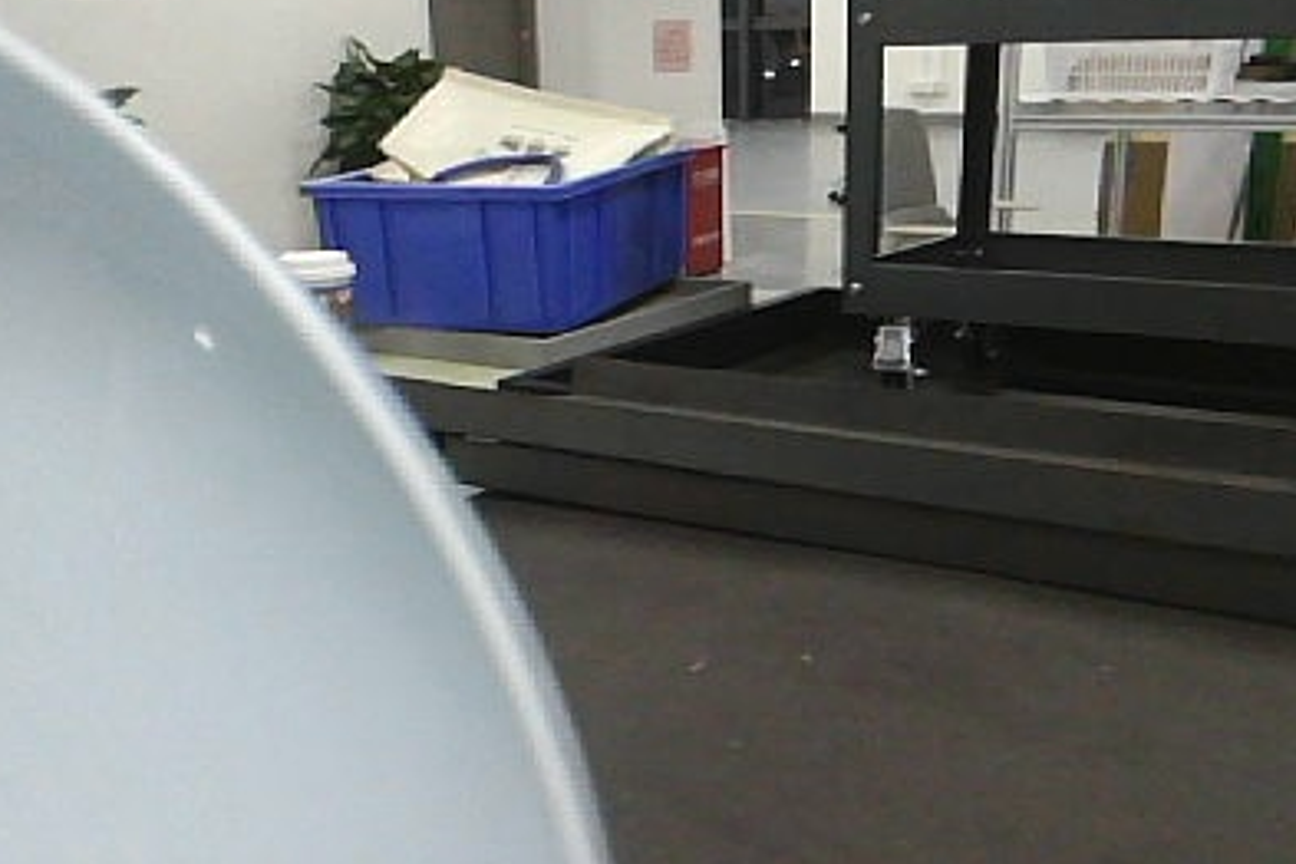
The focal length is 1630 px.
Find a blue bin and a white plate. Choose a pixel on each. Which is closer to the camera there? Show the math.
Blue bin: at (460, 255), depth ≈ 175.3 cm
White plate: at (57, 680), depth ≈ 14.9 cm
Depths: 14.9 < 175.3
Closer: white plate
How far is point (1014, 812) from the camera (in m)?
0.746
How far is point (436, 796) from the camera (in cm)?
14.1
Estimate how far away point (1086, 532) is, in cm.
98.4
